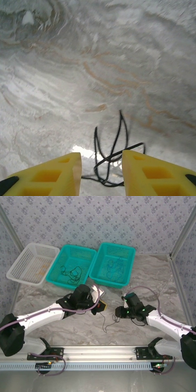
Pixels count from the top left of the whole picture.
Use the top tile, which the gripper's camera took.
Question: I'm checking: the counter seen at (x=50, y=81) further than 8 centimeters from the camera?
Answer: yes

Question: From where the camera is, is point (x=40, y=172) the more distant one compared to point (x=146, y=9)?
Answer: no

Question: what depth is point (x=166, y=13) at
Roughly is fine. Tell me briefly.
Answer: 13 centimeters from the camera.

